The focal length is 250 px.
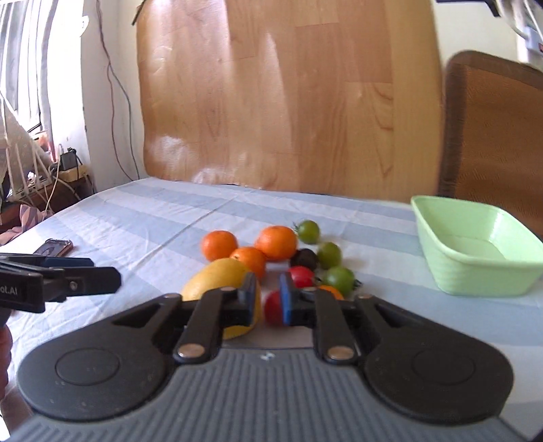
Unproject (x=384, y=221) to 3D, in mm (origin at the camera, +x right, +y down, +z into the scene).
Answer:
(183, 3, 364)

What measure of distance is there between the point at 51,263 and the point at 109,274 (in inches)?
3.33

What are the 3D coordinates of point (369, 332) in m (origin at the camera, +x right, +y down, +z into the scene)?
(0.032, 0.035, 0.068)

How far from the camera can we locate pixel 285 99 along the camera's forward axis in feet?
1.50

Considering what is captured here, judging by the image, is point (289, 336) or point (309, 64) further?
point (309, 64)

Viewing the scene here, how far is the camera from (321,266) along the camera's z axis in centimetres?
25.5

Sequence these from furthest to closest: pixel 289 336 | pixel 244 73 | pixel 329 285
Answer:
1. pixel 244 73
2. pixel 329 285
3. pixel 289 336

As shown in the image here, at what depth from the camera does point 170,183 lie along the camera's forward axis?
0.61 meters

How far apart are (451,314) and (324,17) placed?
1.623 ft

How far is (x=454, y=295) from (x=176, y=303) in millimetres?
248

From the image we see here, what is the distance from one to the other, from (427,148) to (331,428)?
18.12 inches

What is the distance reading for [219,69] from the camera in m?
0.49

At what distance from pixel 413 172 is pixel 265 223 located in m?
0.28

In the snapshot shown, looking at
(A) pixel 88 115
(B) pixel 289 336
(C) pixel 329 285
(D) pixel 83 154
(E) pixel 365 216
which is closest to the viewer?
(B) pixel 289 336

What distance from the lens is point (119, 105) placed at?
2.160 ft

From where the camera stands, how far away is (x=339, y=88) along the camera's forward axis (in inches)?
15.81

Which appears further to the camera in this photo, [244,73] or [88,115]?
[88,115]

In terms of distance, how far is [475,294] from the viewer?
7.03 inches

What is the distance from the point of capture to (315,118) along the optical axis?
447 mm

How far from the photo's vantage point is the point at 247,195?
495 mm

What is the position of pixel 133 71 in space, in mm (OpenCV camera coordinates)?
(-413, -458, 602)

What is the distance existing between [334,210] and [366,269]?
0.576 feet

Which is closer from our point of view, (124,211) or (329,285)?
(329,285)
